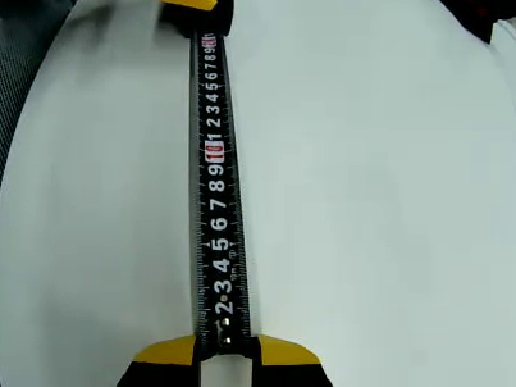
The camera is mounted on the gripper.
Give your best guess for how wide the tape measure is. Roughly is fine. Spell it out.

twenty-three millimetres

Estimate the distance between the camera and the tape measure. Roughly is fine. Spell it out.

one hundred twelve millimetres

